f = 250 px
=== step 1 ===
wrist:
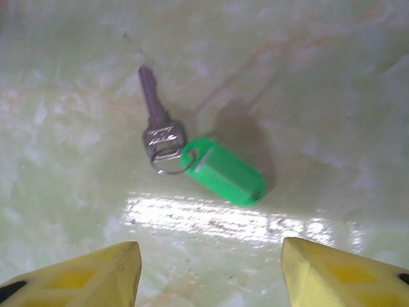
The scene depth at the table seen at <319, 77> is 4.7 inches.
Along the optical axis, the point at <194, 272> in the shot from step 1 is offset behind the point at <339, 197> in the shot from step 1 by 1.0 inches.
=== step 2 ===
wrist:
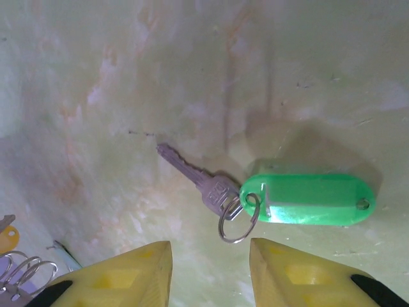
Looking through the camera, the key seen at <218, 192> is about 4.8 inches away.
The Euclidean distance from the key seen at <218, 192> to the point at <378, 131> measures 2.7 inches.
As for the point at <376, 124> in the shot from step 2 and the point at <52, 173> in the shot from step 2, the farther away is the point at <52, 173> in the shot from step 2.
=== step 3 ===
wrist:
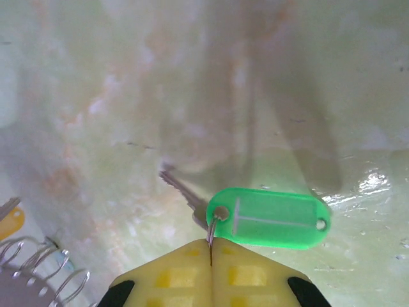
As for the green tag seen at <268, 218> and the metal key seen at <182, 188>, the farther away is the metal key.
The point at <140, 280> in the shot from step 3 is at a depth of 2.5 inches.
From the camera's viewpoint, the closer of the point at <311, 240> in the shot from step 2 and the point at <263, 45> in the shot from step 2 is the point at <263, 45> in the shot from step 2.
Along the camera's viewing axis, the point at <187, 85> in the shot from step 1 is 5.2 inches out.
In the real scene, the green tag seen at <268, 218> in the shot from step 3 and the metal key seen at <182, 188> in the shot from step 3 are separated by 2.0 inches, point to point.
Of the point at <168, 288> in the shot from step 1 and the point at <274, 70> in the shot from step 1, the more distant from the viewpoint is the point at <168, 288> in the shot from step 1.
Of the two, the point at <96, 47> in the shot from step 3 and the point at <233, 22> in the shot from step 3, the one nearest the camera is the point at <233, 22> in the shot from step 3.
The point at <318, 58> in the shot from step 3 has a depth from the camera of 3.1 inches.
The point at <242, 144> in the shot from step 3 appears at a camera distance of 4.2 inches.
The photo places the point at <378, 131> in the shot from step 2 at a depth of 3.0 inches.
